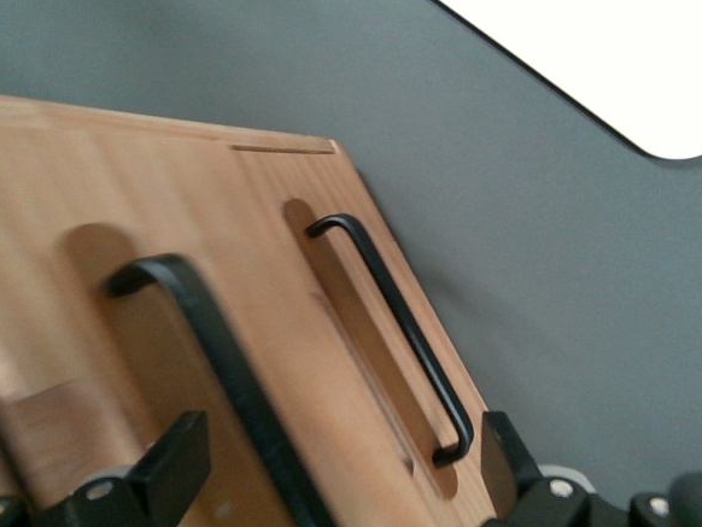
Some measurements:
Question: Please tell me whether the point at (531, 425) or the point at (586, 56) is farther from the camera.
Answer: point at (531, 425)

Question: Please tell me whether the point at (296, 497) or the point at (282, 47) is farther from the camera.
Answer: point at (282, 47)

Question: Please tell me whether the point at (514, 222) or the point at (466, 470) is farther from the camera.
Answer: point at (514, 222)

